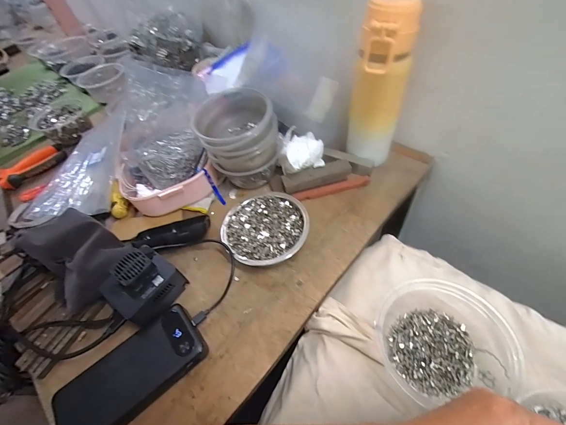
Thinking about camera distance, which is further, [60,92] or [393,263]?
[60,92]

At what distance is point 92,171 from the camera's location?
51.0 centimetres

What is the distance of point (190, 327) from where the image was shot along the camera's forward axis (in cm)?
32.3

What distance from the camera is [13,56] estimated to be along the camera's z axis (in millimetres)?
1016

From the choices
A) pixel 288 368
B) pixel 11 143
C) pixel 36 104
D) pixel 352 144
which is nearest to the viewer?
pixel 288 368

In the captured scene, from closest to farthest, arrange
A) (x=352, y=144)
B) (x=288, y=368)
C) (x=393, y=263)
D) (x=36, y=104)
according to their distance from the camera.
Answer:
(x=288, y=368)
(x=393, y=263)
(x=352, y=144)
(x=36, y=104)

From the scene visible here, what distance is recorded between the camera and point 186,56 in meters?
0.596

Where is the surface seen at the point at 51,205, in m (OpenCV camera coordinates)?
(-0.381, -0.012, 0.456)

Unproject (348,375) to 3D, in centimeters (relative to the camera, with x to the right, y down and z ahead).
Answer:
(7.6, 18.7, 31.9)

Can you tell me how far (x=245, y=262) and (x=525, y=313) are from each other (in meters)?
0.353

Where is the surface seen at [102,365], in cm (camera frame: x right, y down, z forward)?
(-20.5, 17.3, 31.3)

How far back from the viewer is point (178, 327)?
32.4 centimetres

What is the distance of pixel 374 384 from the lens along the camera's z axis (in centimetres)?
31.1

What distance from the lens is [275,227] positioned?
1.294 ft

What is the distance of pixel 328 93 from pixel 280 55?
11.9 centimetres

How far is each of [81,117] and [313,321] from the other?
0.654 meters

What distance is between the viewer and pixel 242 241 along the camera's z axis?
1.273 ft

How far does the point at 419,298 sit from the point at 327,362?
0.483 feet

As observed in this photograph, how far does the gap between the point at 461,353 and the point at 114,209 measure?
1.727 ft

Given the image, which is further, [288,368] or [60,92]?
[60,92]

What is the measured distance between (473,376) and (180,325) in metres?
0.331

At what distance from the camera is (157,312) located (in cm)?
34.7

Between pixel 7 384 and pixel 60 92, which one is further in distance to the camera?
pixel 60 92
